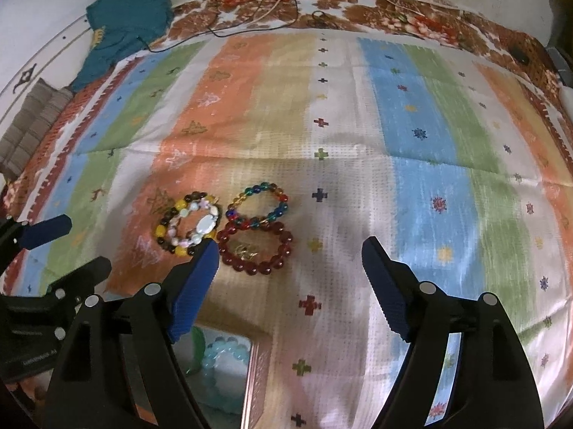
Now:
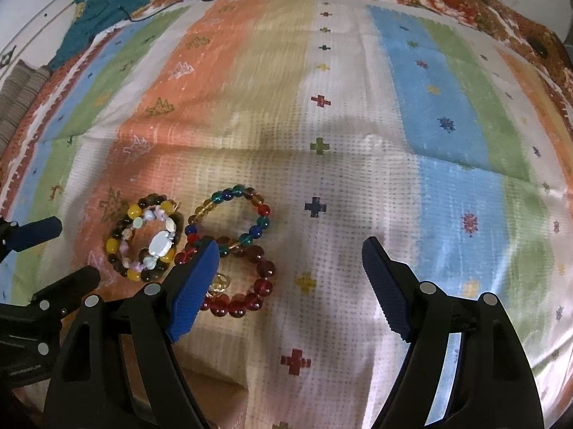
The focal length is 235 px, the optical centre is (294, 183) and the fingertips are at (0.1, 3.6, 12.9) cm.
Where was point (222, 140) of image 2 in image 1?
[249, 152]
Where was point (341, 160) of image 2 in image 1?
[336, 163]
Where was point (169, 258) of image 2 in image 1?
[211, 235]
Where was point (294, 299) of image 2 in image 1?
[307, 258]
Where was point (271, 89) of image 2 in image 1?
[283, 115]
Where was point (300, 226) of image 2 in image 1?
[310, 208]
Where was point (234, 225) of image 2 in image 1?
[261, 210]
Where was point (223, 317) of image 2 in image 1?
[254, 275]
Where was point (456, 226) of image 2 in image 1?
[427, 205]
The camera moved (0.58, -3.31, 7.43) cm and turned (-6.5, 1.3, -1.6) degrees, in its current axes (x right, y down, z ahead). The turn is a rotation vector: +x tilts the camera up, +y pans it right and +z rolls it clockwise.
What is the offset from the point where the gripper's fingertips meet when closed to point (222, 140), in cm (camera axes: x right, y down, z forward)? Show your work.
In image 1: (249, 152)
Lens distortion: too large to triangulate
Depth ≈ 20.8 cm
Right of the camera ≈ -6.7 cm
Down from the camera ≈ -4.0 cm
From the fingertips = (right, down, depth) - fingertips = (-6.7, -4.0, 20.8) - (0.1, 3.6, 12.9) = (-6.8, -7.6, 7.9) cm
Between the fingers? no
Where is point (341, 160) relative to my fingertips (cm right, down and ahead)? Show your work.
In image 1: (336, 163)
Lens distortion: small
Without the rotation = (336, 163) rotated by (6.5, -1.3, 1.6) degrees = (332, 137)
Disparity in y = 137 - 160 = -23 px
Pixels from centre = 137 - 183 = -46 px
Depth = (focal length × move down - pixels from centre × move ahead) / disparity = (235 × (-3.31) - (-46) × 7.43) / (-23) = (-777.85 - (-341.78)) / (-23) = -436.07 / (-23) = 19.0 cm
Right of the camera = (x - centre x) × depth / focal length = (341 - 294) × 19.0 / 235 = 3.8 cm
Down from the camera = (y - centre y) × depth / focal length = (160 - 183) × 19.0 / 235 = -1.9 cm
From the fingertips = (right, down, depth) - fingertips = (3.8, -1.9, 19.0) - (0.1, 3.6, 12.9) = (3.7, -5.5, 6.1) cm
Between the fingers? no
